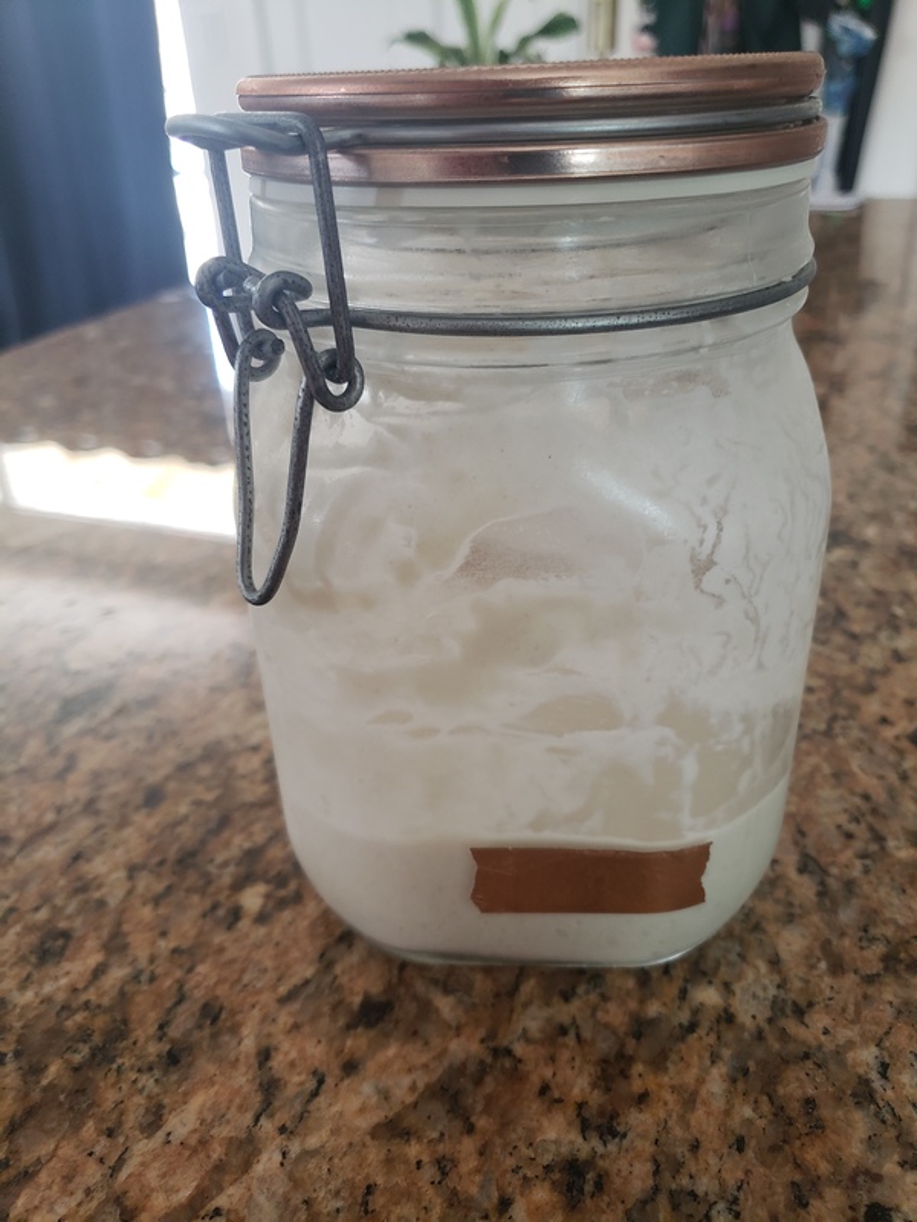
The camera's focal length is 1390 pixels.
nearer the camera, the tan label located at (587, 879) or the metal clamp wire located at (338, 315): The metal clamp wire
the jar neck located at (549, 242) length estimate: 9.7 cm
d(the glass jar located at (549, 558), the jar lid located at (554, 121)): 7.8 cm
the glass jar located at (549, 558) width: 10.9 cm
the metal clamp wire located at (338, 315) real width: 10.3 cm
length of the glass jar located at (549, 558): 17.3 cm
the jar lid located at (554, 121) or the glass jar located at (549, 558) farther away: The glass jar
object length the tan label located at (587, 879): 4.8 cm
